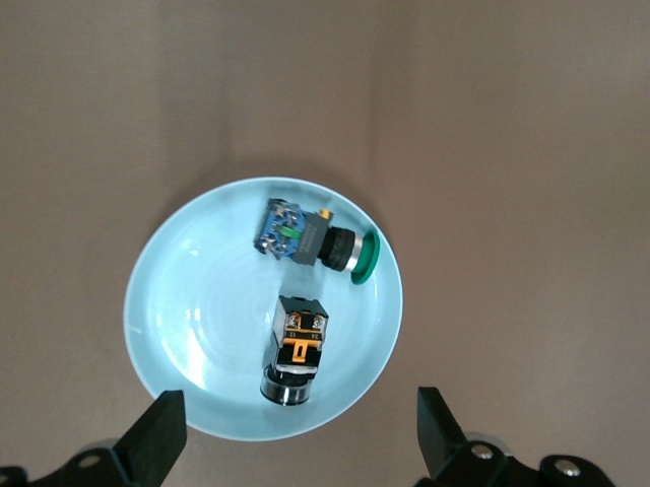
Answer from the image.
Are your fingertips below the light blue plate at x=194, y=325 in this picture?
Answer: yes
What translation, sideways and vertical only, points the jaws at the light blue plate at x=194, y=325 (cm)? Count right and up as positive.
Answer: (-8.1, +0.0)
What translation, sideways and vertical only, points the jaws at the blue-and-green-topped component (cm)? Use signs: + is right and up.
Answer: (-1.0, +6.2)
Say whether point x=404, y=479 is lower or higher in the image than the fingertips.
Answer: lower
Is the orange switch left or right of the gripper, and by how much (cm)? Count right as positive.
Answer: -0.6
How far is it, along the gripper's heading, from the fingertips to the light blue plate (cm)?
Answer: 10.3
